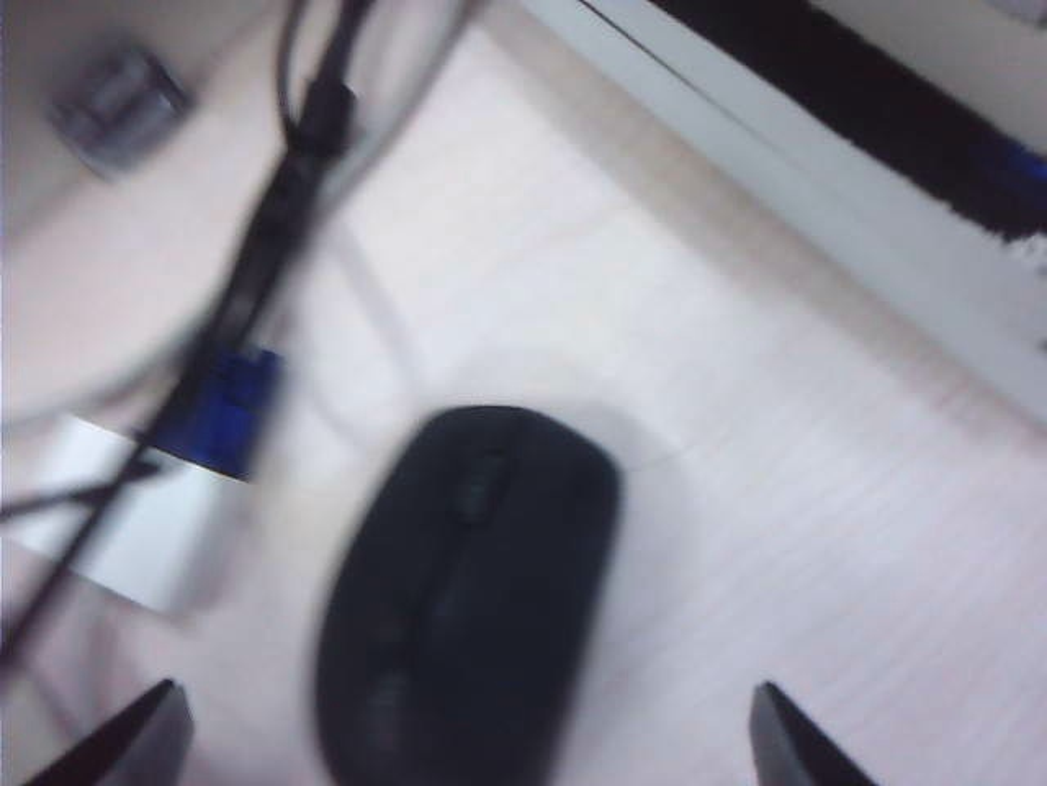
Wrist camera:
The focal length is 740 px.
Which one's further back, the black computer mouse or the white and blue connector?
The white and blue connector

